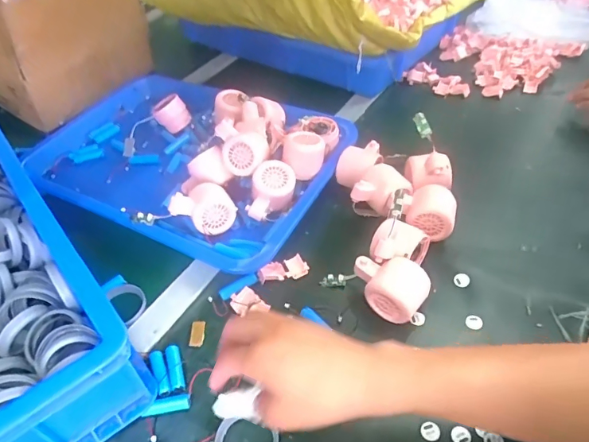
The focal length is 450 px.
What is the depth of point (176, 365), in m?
0.471
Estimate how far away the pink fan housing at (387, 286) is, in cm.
50.5
